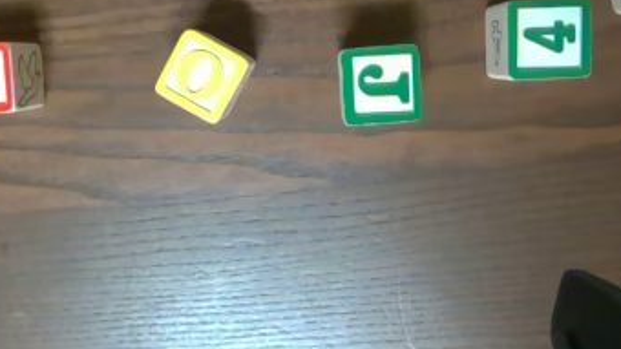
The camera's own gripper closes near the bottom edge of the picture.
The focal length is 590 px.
State the up/down offset of the green-faced cube at [537, 28] from the gripper's pointing line in the gripper's own frame. Report lengths in meters.
0.012 m up
Compared with the jaws, is the green-faced cube at [537, 28] on the left or the right?
right
How far must the arm move sideways so the gripper is aligned with the yellow-faced cube at [209, 68] (meters)?
0.011 m to the left
